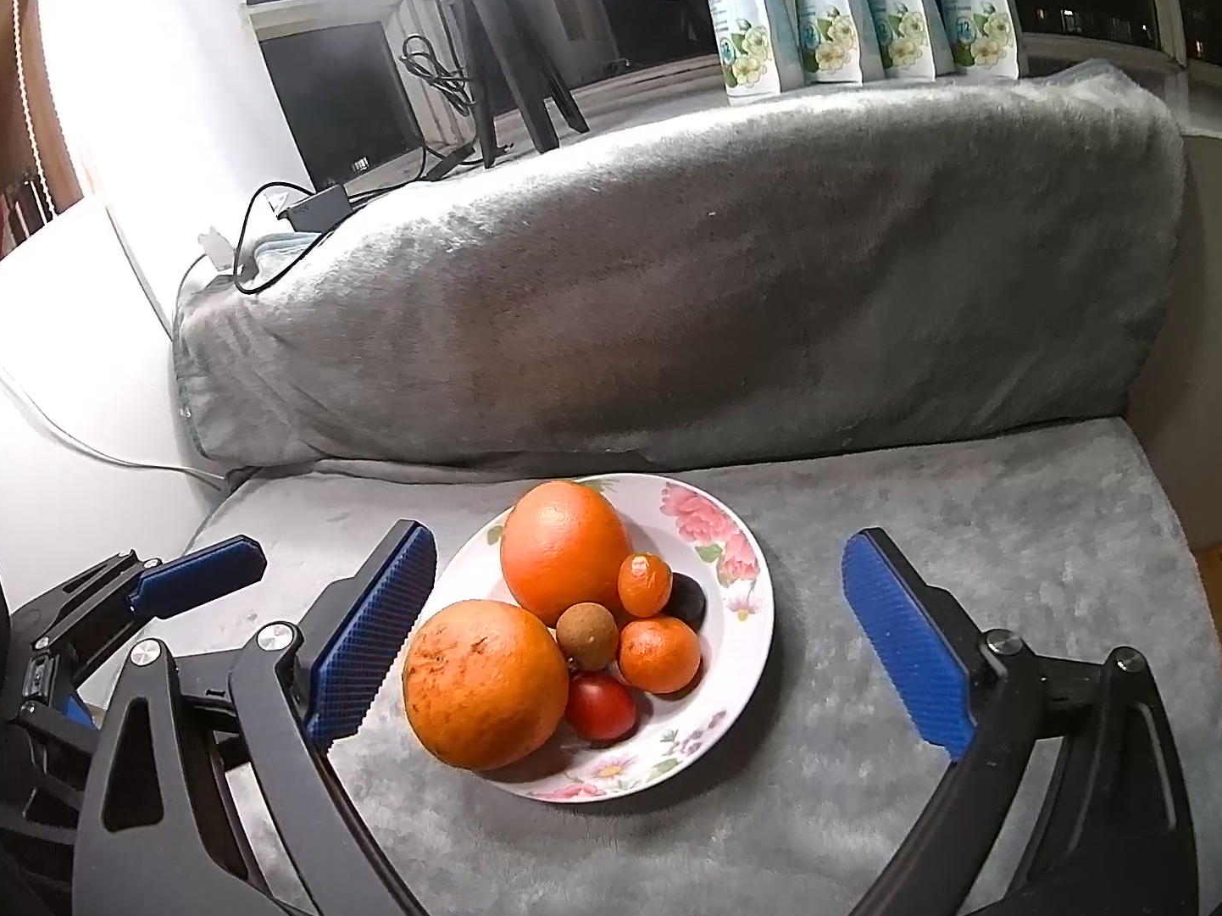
the kumquat width ... 2.4 centimeters
farther from viewpoint the brown longan vs the dark fruit ... the dark fruit
the floral plate/the mandarin farther from lens ... the floral plate
the grey blanket-covered cushion/the red tomato farther from lens ... the grey blanket-covered cushion
